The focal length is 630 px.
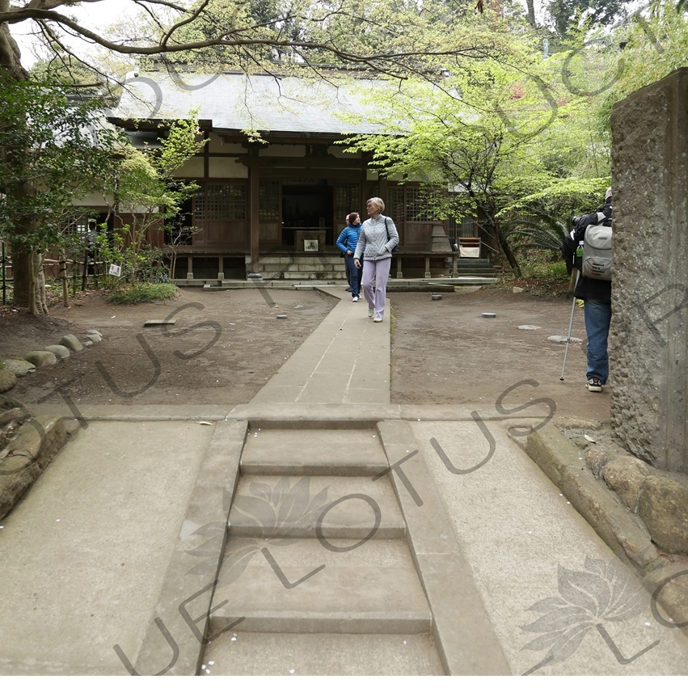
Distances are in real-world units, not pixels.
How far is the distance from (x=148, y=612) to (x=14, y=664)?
1.69 ft

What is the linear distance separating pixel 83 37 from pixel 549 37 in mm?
10783

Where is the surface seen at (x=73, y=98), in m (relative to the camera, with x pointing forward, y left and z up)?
(6.67, 3.08, 2.79)

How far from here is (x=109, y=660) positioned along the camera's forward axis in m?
2.45

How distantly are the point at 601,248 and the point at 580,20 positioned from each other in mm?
8776

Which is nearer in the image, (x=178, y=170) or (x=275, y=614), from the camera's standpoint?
(x=275, y=614)

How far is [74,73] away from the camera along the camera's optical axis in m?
8.11

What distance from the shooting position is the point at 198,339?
738cm

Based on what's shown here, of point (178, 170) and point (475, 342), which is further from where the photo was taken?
point (178, 170)

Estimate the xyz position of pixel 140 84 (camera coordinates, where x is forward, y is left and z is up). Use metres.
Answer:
(13.75, 4.74, 6.04)

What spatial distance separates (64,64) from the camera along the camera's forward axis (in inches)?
295

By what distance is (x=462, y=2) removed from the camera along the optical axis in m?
6.93

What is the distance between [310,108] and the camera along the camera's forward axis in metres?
14.3

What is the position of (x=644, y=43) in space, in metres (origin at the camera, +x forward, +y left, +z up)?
(8.72, -4.11, 4.15)

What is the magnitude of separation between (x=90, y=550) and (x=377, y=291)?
18.4ft

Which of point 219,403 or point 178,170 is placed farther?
point 178,170

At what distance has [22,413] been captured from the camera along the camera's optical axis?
3829 mm

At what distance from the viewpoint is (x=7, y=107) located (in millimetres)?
5577

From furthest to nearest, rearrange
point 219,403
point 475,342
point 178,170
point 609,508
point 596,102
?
point 178,170, point 596,102, point 475,342, point 219,403, point 609,508

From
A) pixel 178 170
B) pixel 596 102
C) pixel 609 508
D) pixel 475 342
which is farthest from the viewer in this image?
pixel 178 170

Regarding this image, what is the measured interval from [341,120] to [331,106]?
1.25 meters

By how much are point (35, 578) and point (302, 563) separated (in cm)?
119

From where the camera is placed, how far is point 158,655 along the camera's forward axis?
2440 millimetres
